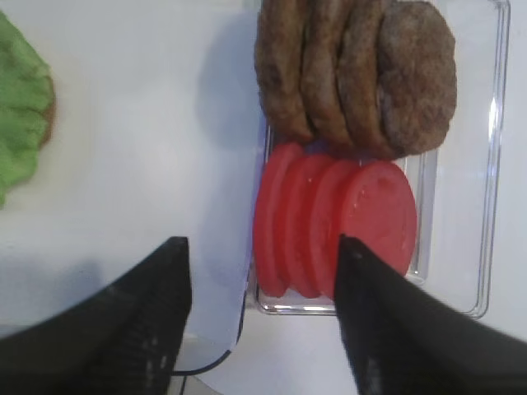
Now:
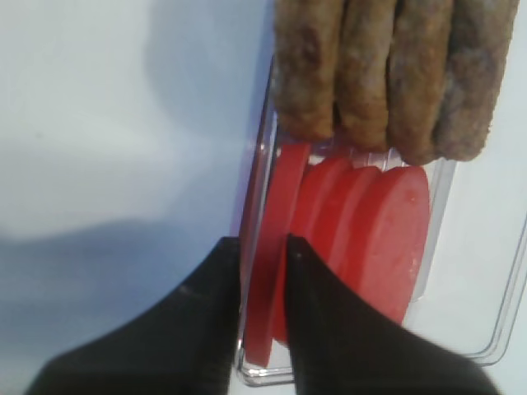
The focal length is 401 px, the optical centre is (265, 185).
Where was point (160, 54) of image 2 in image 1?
[204, 102]
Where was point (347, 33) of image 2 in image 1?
[304, 68]
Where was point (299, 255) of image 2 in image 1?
on the gripper
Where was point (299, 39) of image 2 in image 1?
[268, 71]
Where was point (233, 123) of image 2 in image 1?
[254, 143]
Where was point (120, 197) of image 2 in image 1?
[181, 195]
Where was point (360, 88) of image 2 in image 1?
[317, 100]
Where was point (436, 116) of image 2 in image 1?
[376, 115]
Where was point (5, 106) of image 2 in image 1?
[114, 139]
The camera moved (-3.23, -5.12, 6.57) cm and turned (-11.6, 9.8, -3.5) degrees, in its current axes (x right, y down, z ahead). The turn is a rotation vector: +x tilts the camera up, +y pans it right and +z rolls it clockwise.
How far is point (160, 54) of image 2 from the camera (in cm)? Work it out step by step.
Same point in image 1: (204, 102)
Lens distortion: small
Corrected for the turn = (204, 102) rotated by (11.6, -9.8, 3.5) degrees = (133, 0)
Disparity in y = 0 - 54 = -54 px
Pixels from centre = 0 - 185 = -185 px
Depth = (focal length · move down - pixels from centre · move ahead) / disparity = (401 · (-5.12) - (-185) · 6.57) / (-54) = (-2053.12 - (-1215.45)) / (-54) = -837.67 / (-54) = 15.5 cm
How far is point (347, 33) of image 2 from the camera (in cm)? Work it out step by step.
Same point in image 1: (304, 68)
Lens distortion: small
Corrected for the turn = (304, 68) rotated by (11.6, -9.8, 3.5) degrees = (246, -26)
Disparity in x = 246 - 347 = -101 px
Pixels from centre = 246 - 265 = -19 px
Depth = (focal length · move right - pixels from centre · move ahead) / disparity = (401 · (-3.23) - (-19) · 6.57) / (-101) = (-1295.23 - (-124.83)) / (-101) = -1170.4 / (-101) = 11.6 cm
